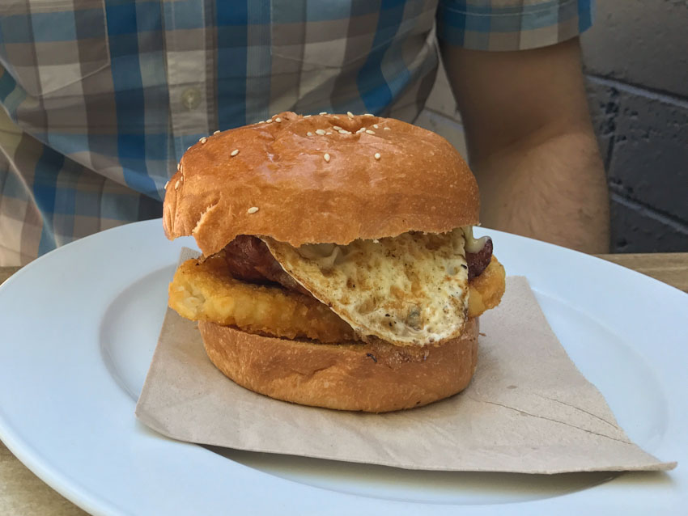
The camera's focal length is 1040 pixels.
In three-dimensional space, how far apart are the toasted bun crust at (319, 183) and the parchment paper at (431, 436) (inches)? They're about 3.6 inches apart.
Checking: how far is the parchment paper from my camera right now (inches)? That's 13.4 inches.
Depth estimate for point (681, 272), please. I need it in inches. 18.8 inches, roughly.
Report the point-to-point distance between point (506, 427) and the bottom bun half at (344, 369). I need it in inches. 2.3 inches or so.
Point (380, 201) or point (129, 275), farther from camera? It would be point (129, 275).
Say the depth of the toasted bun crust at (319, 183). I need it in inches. The toasted bun crust at (319, 183) sits about 13.5 inches away.
